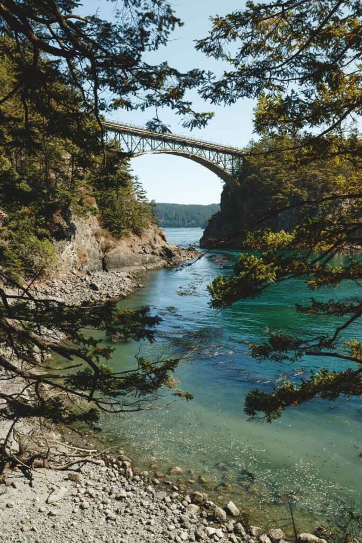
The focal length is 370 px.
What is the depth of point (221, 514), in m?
6.441
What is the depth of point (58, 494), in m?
6.488
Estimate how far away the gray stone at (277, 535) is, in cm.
608.2
